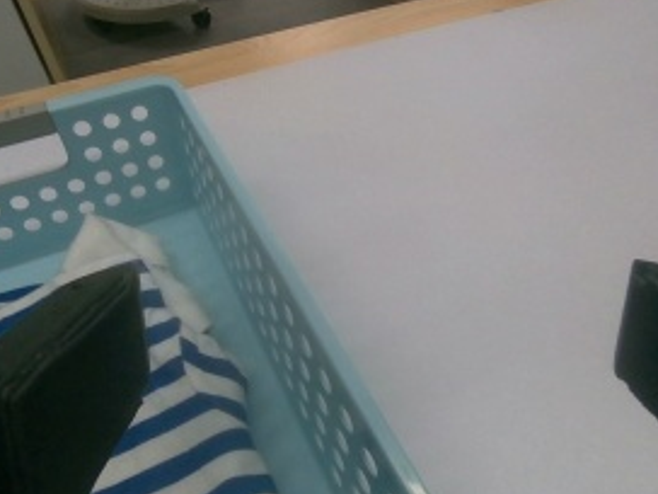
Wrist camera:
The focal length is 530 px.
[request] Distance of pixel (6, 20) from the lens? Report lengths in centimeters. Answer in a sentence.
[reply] It's about 118.8 cm away.
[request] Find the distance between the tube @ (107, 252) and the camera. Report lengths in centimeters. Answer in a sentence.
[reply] I don't see a tube.
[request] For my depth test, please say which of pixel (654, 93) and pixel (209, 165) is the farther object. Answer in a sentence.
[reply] That's pixel (654, 93).
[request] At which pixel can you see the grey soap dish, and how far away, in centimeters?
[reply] I can't find the grey soap dish in this picture.
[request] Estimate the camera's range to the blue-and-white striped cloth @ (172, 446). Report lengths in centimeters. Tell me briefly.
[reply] Approximately 20.1 cm.
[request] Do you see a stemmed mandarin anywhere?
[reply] no
